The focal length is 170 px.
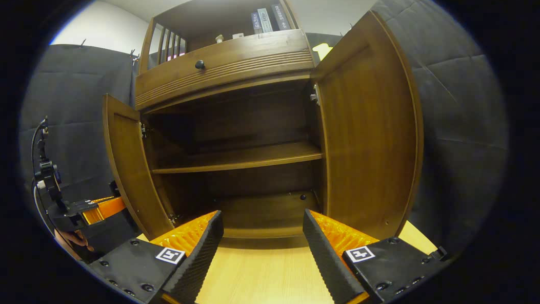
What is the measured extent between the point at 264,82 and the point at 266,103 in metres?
0.34

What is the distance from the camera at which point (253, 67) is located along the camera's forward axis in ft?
1.16

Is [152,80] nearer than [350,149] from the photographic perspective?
No

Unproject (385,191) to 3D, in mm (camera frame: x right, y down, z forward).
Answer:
(138, 55, 156)

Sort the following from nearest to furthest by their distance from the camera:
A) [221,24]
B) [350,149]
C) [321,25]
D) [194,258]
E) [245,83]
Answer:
[194,258] → [350,149] → [245,83] → [221,24] → [321,25]

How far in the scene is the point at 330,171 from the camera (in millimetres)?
386

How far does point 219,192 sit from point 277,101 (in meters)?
0.62

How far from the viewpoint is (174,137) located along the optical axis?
0.63 metres

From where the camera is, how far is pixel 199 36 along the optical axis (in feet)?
1.92

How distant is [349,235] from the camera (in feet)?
0.30

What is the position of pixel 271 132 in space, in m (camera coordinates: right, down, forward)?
(0.005, -0.097, 0.731)

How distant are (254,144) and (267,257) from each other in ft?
1.78

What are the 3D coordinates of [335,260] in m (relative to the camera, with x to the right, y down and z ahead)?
(0.037, 0.068, 0.067)

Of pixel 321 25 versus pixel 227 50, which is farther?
pixel 321 25

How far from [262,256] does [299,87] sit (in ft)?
2.23

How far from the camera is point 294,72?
1.175 feet

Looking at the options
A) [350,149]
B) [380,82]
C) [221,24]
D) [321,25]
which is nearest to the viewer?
[380,82]

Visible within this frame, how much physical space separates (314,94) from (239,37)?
0.27 meters

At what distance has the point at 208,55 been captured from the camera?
0.35 meters

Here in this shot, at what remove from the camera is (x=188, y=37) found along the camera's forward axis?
59.1cm

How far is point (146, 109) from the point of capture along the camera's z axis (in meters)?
0.43

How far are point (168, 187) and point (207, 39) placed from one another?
797mm

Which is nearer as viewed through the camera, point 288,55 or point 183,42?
point 288,55
